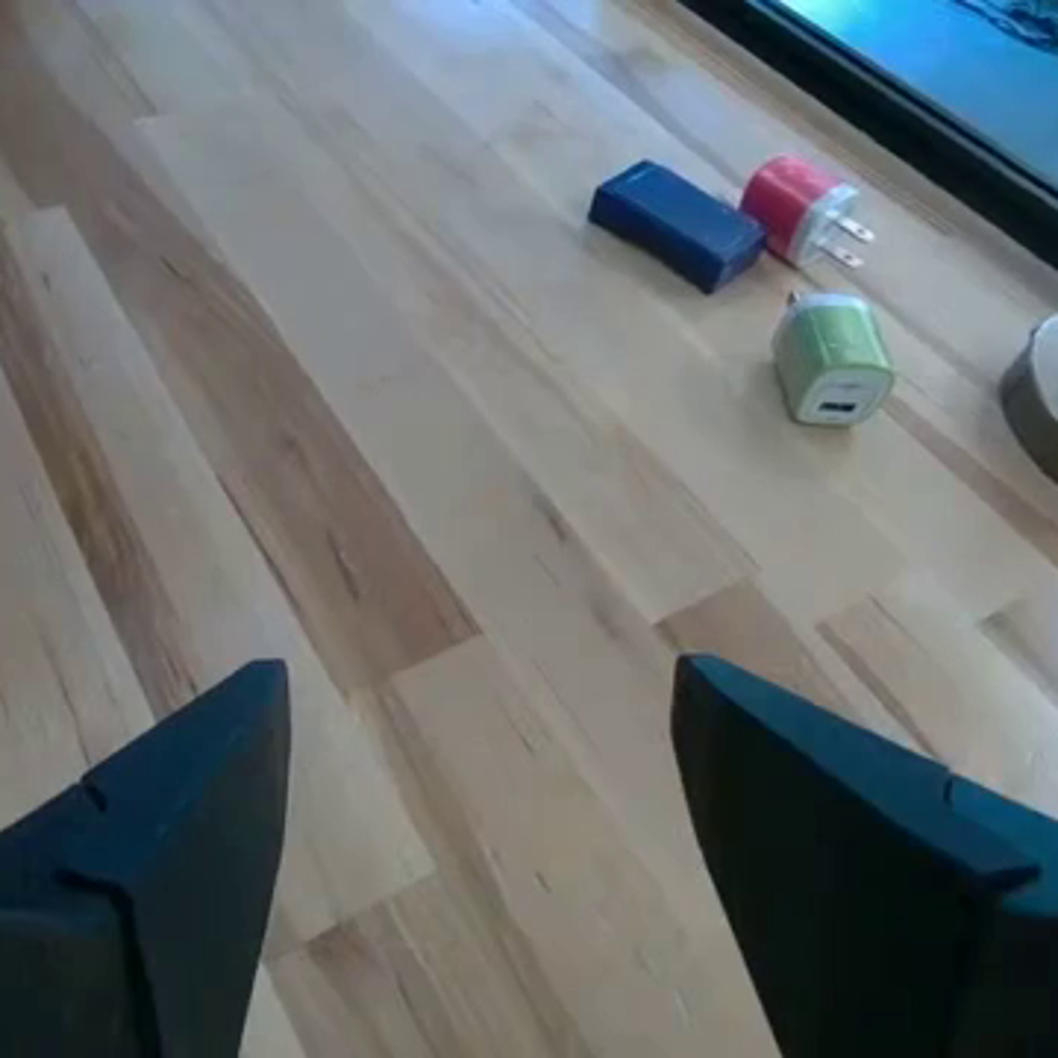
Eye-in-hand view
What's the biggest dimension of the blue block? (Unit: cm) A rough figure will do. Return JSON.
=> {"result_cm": 6}
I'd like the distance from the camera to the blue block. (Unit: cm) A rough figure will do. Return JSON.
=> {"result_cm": 37}
